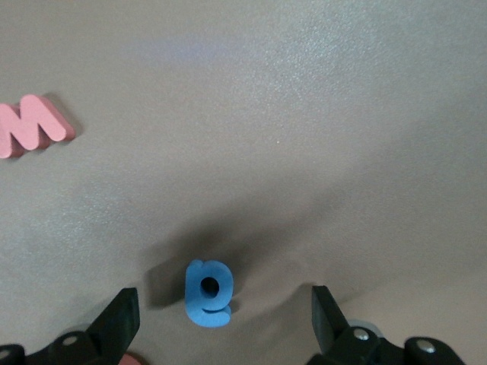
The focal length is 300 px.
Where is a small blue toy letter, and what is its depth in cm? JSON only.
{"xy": [208, 293], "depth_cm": 15.1}
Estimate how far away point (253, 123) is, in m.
0.142
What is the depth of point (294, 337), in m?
0.157
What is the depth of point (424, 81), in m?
0.139
